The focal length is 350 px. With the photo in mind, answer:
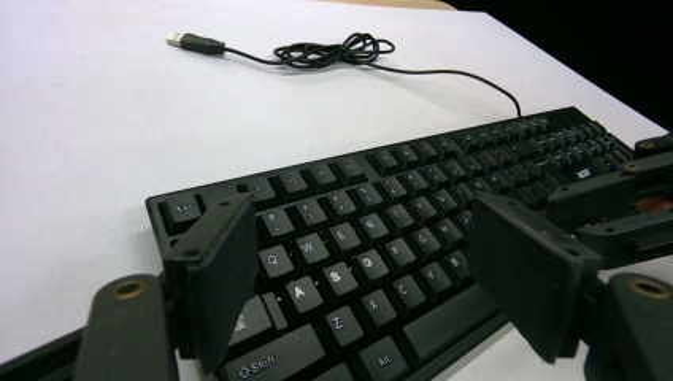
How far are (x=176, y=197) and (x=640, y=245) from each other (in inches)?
8.51

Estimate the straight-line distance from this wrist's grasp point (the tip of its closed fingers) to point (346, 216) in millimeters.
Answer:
72

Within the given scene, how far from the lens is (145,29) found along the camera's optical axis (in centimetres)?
29.3

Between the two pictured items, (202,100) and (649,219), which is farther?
(202,100)

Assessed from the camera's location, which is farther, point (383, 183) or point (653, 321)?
point (383, 183)

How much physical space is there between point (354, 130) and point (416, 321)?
0.16 m

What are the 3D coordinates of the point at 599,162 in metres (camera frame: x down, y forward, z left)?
(-0.025, 0.308, -0.237)

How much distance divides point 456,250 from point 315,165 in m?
0.10

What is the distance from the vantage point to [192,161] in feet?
0.69

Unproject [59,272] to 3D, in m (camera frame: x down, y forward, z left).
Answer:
(0.035, 0.148, 0.120)

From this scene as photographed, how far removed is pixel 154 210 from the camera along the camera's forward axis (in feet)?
0.52

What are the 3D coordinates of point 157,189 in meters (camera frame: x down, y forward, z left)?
(-0.001, 0.189, 0.098)

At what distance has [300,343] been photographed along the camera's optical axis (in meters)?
0.14

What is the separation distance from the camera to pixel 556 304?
6.8 cm

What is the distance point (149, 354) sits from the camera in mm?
51

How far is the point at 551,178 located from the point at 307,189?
197 mm

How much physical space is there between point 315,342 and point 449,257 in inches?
3.44

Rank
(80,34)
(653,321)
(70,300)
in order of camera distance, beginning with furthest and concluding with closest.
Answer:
(80,34)
(70,300)
(653,321)

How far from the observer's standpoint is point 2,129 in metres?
0.19

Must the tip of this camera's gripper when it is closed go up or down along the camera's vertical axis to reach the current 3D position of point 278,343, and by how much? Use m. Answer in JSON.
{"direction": "down", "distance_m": 0.052}

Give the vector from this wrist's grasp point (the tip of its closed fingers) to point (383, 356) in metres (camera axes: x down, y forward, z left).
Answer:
(0.061, 0.029, -0.010)

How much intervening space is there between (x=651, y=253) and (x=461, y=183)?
0.10 m

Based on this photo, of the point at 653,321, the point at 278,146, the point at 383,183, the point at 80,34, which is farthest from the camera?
the point at 80,34

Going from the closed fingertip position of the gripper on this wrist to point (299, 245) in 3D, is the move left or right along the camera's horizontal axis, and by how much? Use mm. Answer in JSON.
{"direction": "left", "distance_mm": 27}

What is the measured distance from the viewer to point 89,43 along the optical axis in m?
0.26

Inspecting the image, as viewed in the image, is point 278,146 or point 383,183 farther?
point 278,146

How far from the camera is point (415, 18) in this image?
0.50 metres
